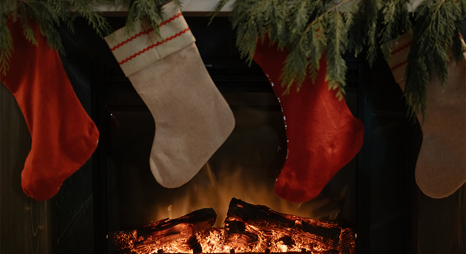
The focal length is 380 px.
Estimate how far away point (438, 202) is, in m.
0.96
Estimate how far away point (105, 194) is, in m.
1.01
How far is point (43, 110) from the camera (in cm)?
86.2
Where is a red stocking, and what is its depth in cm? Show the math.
Position in the image: (311, 130)
Edge pixels: (266, 40), (323, 186)
Apparent span = sqrt((323 - 266)^2 + (186 - 40)^2) = 157 px
True span ≈ 37.0 cm
Depth = focal length * true span / apparent span = 380 * 37.0 / 157 = 89.6 cm
